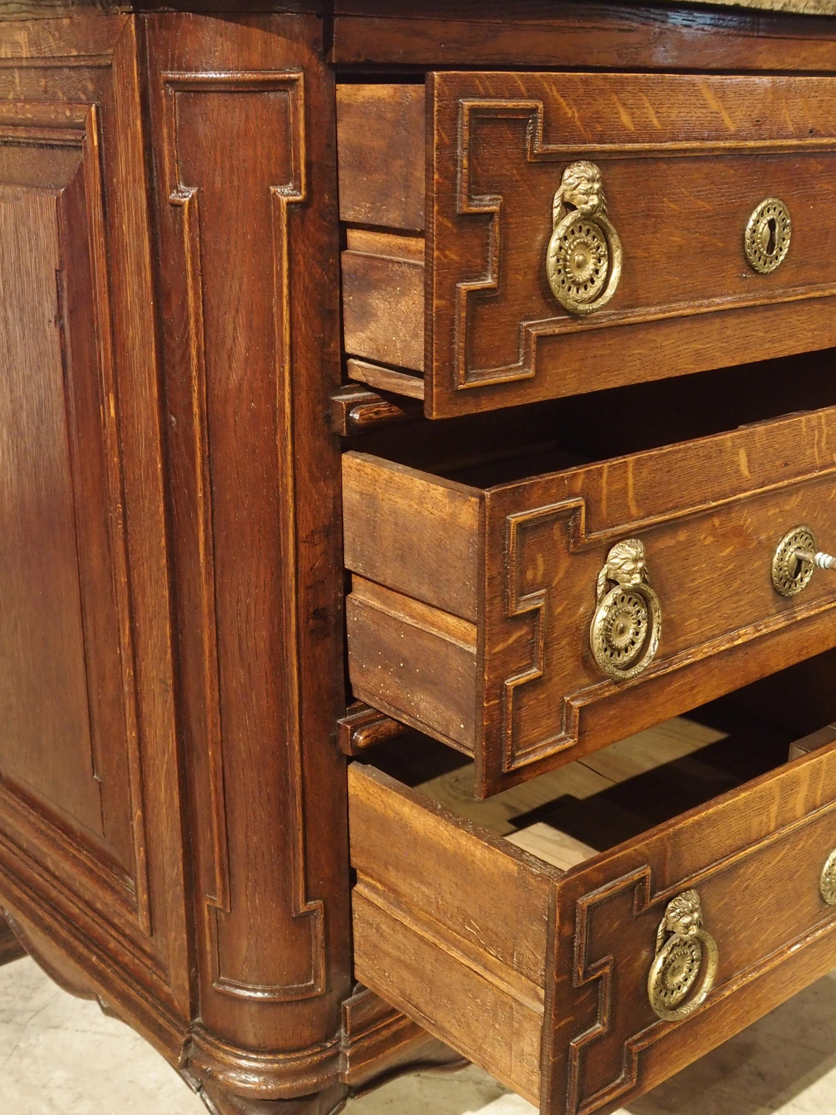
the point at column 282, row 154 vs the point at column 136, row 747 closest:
point at column 282, row 154
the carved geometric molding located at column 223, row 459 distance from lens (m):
1.44
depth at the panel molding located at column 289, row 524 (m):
1.45
